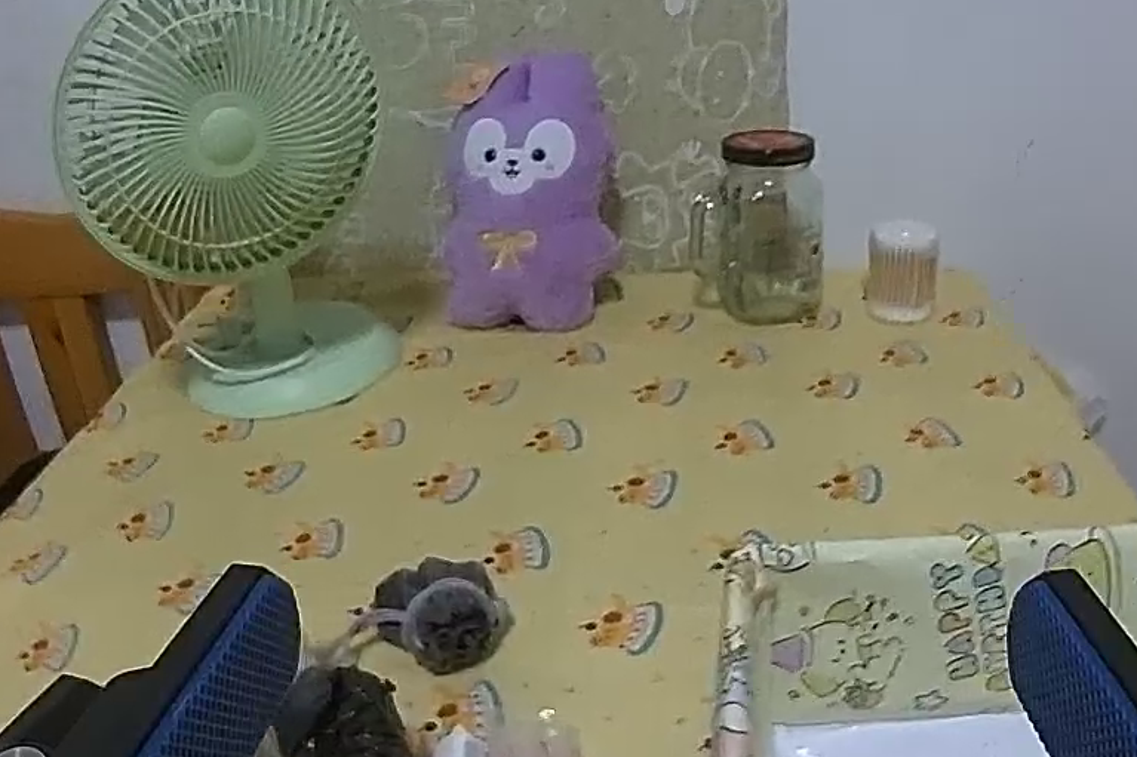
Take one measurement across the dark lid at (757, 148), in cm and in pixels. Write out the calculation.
Actual size ~ 6.9 cm
Opposite edges: (721, 148), (814, 148)
Apparent size = 814 - 721 = 93 px
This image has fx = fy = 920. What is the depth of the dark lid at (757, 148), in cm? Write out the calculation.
Distance from the camera = focal length * actual size / apparent size = 920 * 6.9 / 93 = 68.3 cm
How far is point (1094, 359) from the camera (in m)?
0.85
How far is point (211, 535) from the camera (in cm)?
47.4
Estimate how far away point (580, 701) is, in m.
0.36
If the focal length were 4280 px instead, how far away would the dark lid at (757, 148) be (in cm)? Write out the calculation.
Distance from the camera = focal length * actual size / apparent size = 4280 * 6.9 / 93 = 317.5 cm
